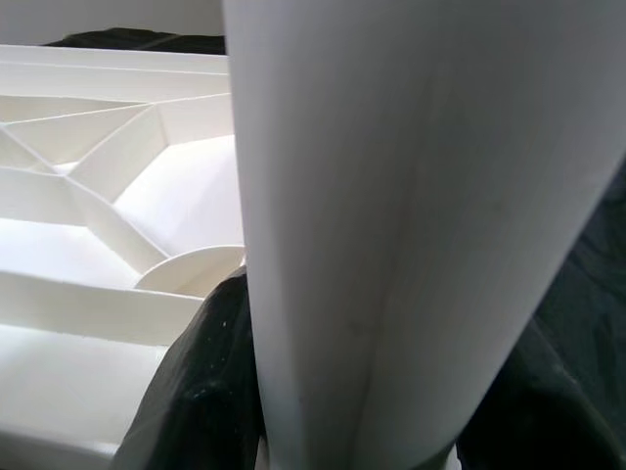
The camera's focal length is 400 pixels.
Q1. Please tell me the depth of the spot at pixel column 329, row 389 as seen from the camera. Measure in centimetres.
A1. Approximately 6 centimetres

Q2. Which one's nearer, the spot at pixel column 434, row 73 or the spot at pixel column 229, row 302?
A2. The spot at pixel column 434, row 73

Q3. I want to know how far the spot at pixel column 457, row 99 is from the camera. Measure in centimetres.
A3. Approximately 4 centimetres

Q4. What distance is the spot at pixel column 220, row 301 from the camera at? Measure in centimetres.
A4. Approximately 7 centimetres

